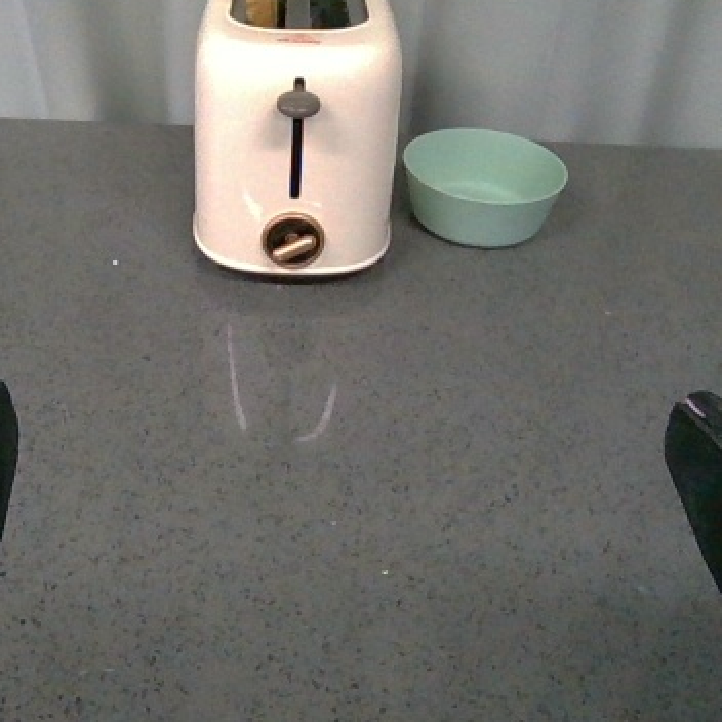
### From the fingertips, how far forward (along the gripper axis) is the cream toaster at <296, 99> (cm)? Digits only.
35.5

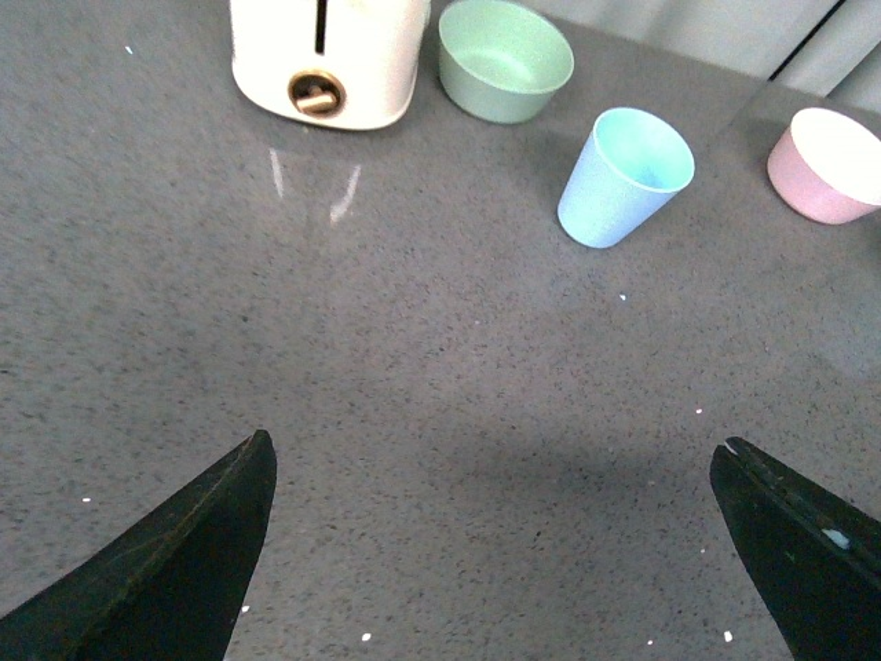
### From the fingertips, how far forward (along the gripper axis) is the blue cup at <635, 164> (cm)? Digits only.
35.1

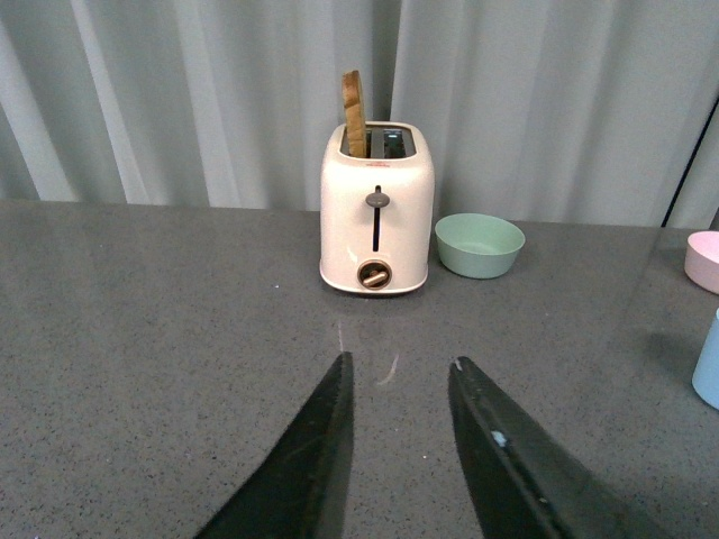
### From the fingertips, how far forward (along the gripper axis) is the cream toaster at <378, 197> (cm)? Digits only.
35.1

